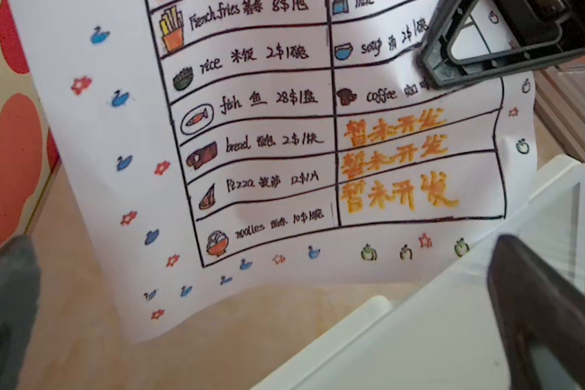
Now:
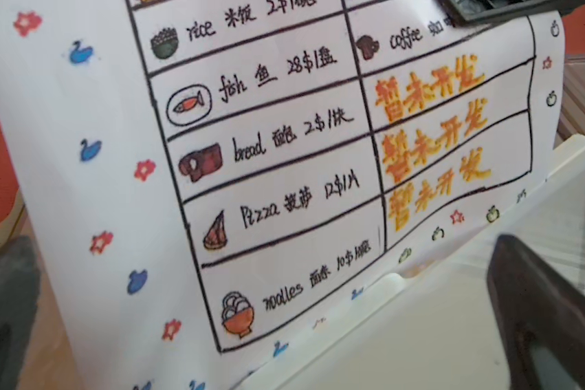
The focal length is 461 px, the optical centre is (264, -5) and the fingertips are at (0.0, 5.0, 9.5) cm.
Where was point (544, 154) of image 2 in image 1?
[518, 186]
